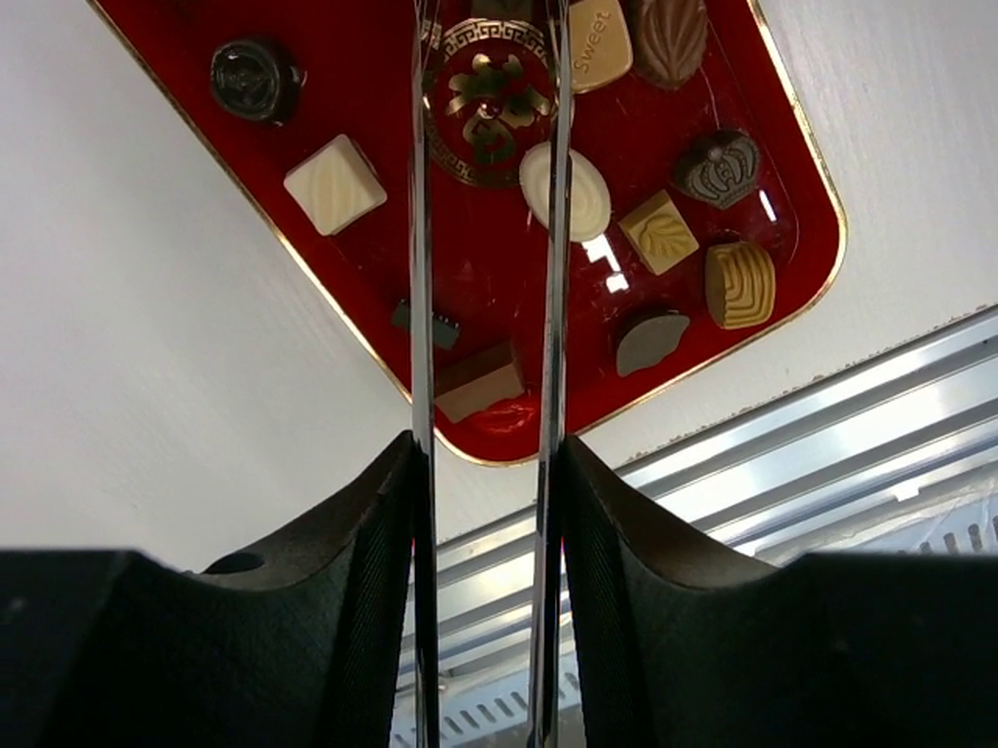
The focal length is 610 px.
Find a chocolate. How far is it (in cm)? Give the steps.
Pixel: (719, 170)
Edges: (706, 201), (735, 130)
Span in pixels = sqrt((735 - 706)^2 + (201 - 130)^2) = 77 px
Actual span ≈ 2.4 cm
Distance = focal length * actual span / span in pixels = 610 * 2.4 / 77 = 19.0 cm
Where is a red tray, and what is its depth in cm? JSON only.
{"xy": [351, 47], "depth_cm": 20.1}
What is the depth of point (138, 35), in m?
0.186
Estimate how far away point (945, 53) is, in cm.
20.3
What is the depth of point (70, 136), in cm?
21.6
